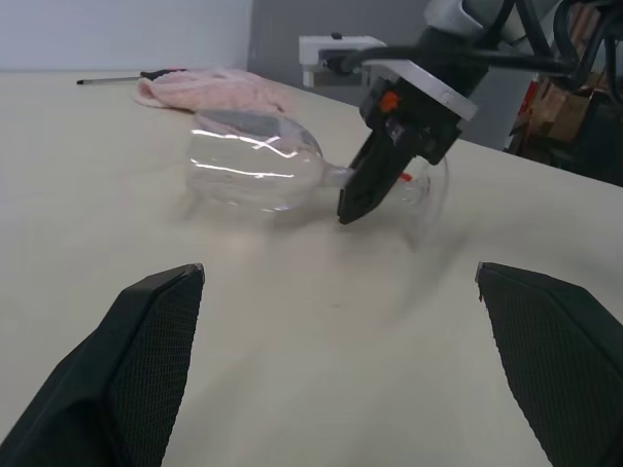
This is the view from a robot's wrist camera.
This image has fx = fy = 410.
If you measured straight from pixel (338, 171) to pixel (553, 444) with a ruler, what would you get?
Between pixel (338, 171) and pixel (553, 444), the distance is 23.4 centimeters.
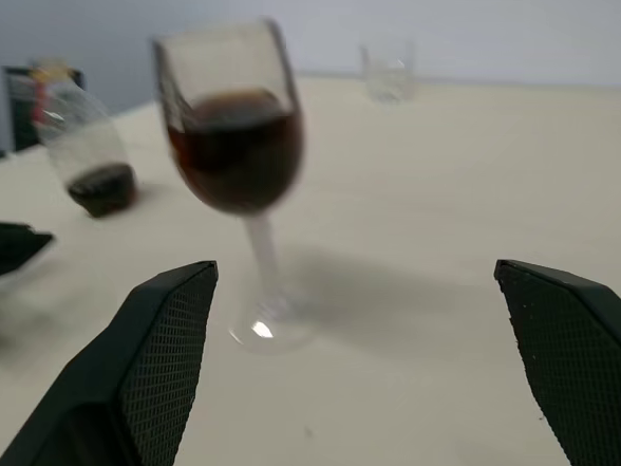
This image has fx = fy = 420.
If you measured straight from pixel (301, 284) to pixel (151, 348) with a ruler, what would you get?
Between pixel (301, 284) and pixel (151, 348), the distance is 23.5 centimeters.
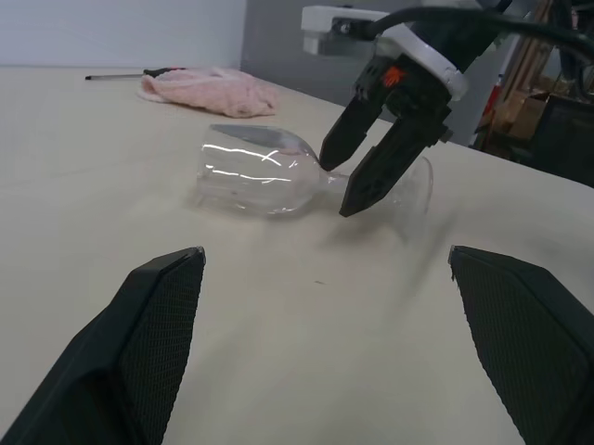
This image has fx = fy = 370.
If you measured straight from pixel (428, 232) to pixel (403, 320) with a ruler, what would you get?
Between pixel (428, 232) and pixel (403, 320), the distance is 12.7 centimeters.
